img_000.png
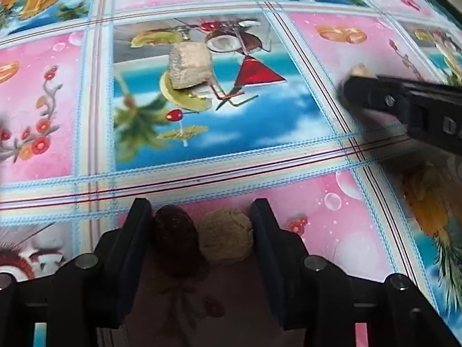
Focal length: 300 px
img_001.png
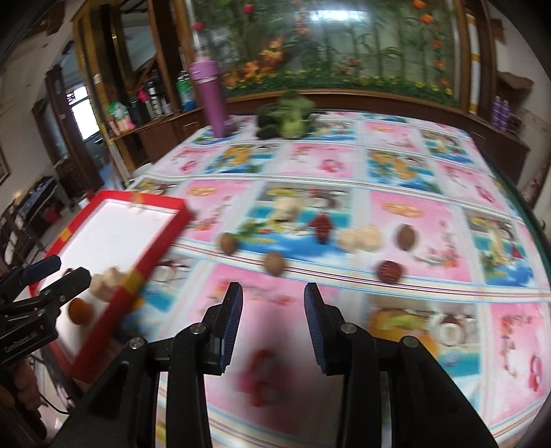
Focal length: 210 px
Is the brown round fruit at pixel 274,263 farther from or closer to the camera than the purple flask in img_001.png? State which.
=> closer
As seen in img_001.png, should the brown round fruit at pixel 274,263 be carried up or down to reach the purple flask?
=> up
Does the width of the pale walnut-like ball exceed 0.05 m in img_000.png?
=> No
